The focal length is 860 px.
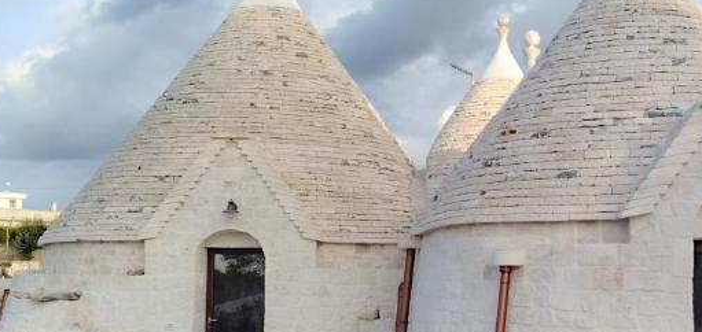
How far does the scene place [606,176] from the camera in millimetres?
8303

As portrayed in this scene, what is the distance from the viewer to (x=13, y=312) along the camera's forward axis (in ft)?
43.5

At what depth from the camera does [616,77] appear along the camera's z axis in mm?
9253

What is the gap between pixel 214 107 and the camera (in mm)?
14565

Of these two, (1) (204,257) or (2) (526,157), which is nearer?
(2) (526,157)

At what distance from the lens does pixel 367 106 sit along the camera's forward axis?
15.8 m

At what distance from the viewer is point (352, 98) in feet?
50.8

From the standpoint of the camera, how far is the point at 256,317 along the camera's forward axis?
13.6 meters

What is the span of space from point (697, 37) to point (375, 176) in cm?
605

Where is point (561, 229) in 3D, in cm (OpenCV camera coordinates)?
(205, 62, 825)

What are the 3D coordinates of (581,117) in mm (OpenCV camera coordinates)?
(2451, -529, 8990)

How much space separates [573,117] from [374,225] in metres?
4.92

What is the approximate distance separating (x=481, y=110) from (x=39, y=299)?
9.62 metres

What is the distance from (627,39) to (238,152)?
6186mm

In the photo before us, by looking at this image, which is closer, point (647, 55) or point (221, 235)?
point (647, 55)

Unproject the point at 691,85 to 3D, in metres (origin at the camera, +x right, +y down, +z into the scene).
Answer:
(3.69, -0.89, 9.01)

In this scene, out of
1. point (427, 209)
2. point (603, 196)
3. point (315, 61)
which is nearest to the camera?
point (603, 196)

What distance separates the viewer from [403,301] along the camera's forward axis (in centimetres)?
1155

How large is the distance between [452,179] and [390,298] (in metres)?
3.55

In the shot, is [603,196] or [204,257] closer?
[603,196]

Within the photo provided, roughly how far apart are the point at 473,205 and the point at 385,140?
6411mm

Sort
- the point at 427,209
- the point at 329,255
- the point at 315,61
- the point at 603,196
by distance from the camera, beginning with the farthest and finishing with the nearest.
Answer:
the point at 315,61 → the point at 329,255 → the point at 427,209 → the point at 603,196

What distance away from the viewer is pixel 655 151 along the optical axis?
27.3 ft
